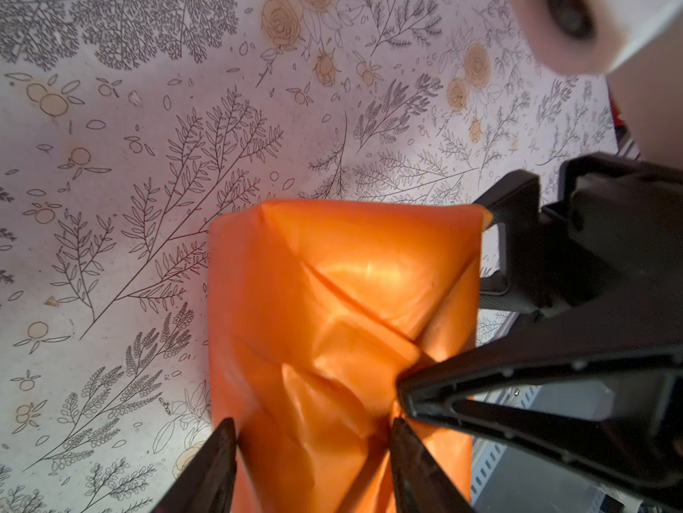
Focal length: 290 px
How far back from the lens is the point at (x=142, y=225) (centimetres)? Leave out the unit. 15.4
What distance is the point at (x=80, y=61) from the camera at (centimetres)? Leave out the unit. 13.6
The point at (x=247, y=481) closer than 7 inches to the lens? Yes
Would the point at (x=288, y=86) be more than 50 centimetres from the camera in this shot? No
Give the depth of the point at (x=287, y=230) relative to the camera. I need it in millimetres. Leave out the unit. 85
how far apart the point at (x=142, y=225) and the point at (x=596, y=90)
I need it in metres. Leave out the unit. 0.552
